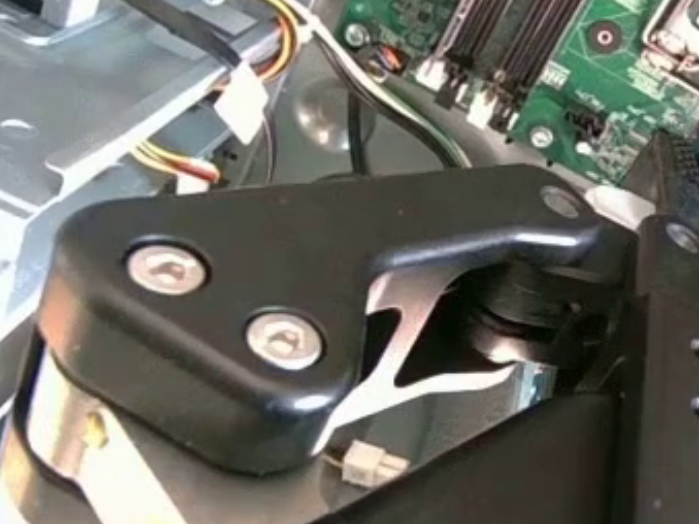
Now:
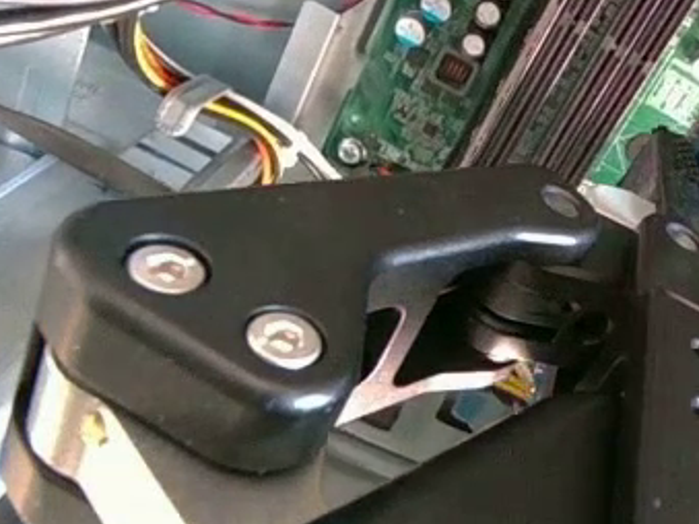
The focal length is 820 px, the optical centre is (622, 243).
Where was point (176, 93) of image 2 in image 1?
out of view
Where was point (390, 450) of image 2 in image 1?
hidden
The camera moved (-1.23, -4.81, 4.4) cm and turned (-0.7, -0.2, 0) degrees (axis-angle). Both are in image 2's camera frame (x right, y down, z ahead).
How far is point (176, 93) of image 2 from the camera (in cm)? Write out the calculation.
Same point in image 1: out of view, so can't triangulate
Estimated depth ≈ 19.9 cm
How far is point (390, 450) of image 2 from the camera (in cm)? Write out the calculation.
Same point in image 1: hidden, so can't triangulate
Estimated depth ≈ 30.7 cm
